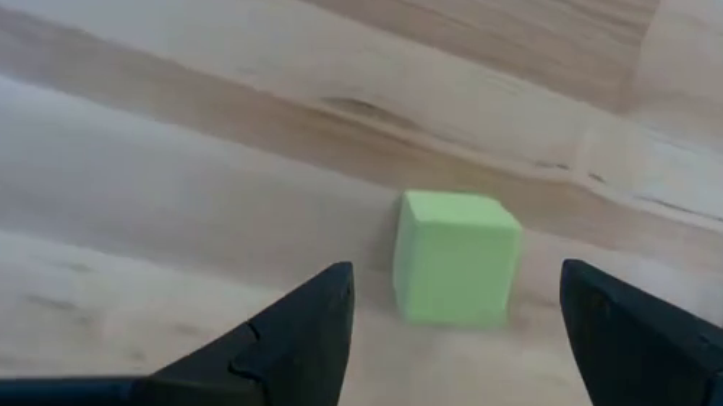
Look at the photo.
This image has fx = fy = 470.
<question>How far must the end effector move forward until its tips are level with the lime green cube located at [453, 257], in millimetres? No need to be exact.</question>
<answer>19 mm</answer>
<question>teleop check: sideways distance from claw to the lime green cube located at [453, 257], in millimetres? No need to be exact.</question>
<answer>Left by 1 mm</answer>
